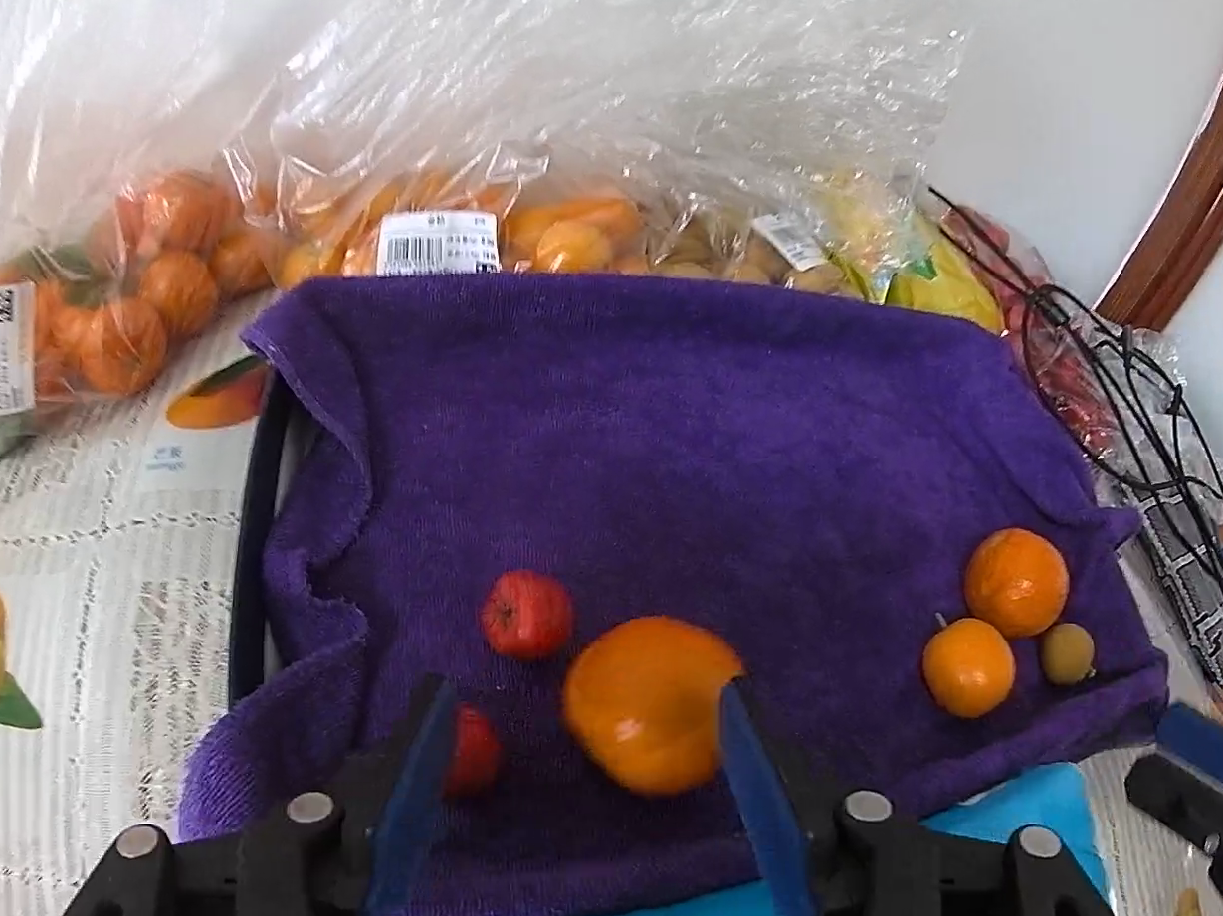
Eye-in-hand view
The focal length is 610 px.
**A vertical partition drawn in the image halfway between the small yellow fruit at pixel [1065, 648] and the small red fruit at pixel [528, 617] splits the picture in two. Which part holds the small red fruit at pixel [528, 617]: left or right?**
left

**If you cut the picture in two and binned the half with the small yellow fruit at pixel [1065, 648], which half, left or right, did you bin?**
right

